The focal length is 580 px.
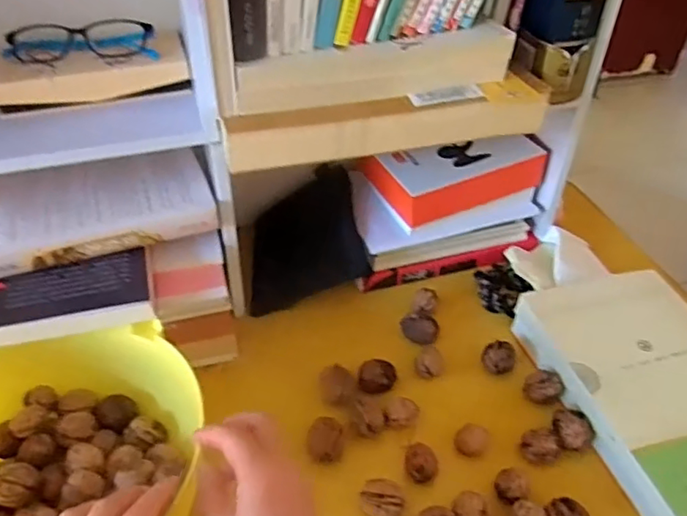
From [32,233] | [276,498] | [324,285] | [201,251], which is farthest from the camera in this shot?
[324,285]

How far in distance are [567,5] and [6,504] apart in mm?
611

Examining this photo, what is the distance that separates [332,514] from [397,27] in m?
0.412

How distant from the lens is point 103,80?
514 millimetres

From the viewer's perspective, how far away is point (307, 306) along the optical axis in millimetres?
641

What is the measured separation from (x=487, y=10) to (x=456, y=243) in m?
0.256

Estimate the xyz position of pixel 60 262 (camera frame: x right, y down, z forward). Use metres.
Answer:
(-0.241, 0.004, 0.491)

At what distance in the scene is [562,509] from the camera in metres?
0.450

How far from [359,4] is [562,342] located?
36.2 centimetres

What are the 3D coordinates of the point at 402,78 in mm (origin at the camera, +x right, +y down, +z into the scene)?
(52, -159, 511)

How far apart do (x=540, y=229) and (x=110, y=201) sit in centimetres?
48.1

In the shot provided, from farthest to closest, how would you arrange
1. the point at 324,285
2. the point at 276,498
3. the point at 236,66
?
the point at 324,285, the point at 236,66, the point at 276,498

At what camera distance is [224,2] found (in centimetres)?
40.9

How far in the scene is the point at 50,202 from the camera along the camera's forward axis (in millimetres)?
523

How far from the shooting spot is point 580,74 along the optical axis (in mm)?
546

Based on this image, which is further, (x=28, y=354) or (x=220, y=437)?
(x=28, y=354)

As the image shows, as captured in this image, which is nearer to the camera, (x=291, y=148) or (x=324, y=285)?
(x=291, y=148)

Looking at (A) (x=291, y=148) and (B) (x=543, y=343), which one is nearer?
(A) (x=291, y=148)

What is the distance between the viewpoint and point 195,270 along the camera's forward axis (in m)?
0.547

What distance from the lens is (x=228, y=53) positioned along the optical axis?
17.02 inches

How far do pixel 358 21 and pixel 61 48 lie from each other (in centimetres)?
26.7

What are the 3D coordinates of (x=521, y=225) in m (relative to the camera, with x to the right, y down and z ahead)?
(0.211, -0.039, 0.682)

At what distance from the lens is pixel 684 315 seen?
575 millimetres
